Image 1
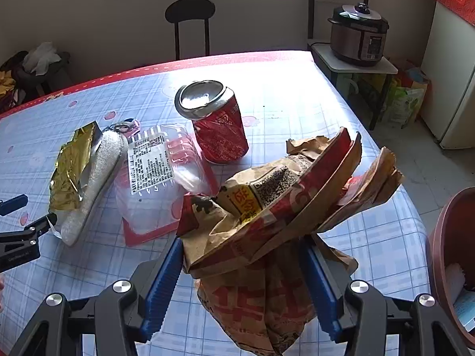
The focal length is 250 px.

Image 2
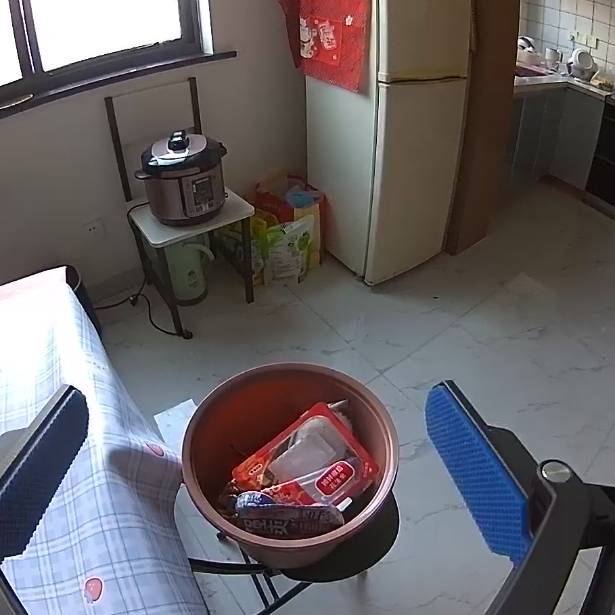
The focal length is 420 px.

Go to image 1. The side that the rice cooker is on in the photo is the right.
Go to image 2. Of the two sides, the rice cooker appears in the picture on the left.
